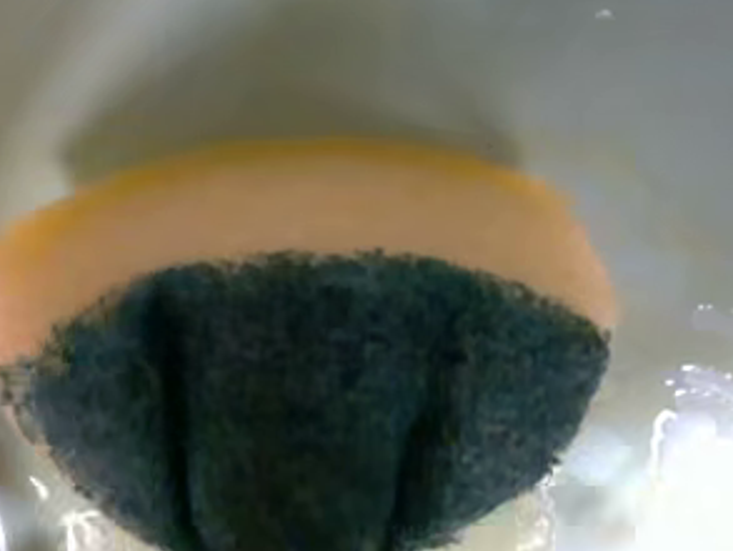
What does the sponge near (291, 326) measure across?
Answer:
Something like 5.3 cm.
